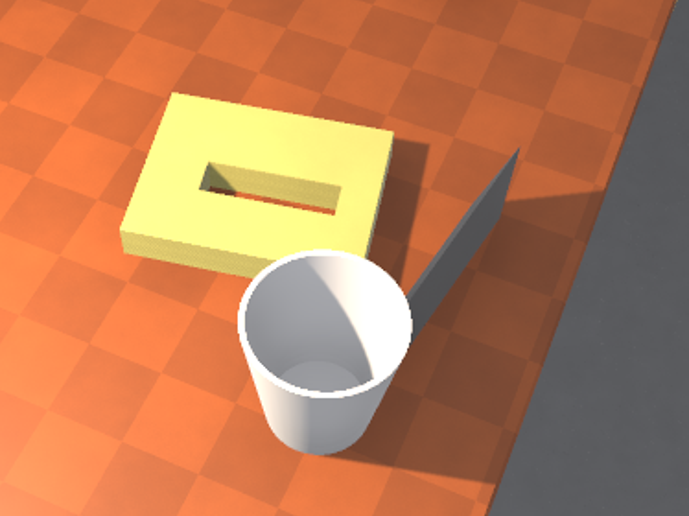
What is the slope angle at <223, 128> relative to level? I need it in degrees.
0°
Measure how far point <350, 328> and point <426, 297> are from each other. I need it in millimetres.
44 mm
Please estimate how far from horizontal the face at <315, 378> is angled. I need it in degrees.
0°
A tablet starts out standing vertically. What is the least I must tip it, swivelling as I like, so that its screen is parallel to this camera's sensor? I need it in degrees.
55°
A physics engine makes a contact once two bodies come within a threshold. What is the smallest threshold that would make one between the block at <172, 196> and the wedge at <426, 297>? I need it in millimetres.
21 mm
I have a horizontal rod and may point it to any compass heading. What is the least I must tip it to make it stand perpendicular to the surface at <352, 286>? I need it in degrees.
8°
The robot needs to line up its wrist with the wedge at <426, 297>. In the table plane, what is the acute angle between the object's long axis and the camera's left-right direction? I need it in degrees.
58°
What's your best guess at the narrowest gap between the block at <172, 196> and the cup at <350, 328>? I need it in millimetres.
39 mm
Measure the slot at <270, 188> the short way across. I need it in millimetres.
22 mm
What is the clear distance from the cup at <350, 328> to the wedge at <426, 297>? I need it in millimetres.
12 mm
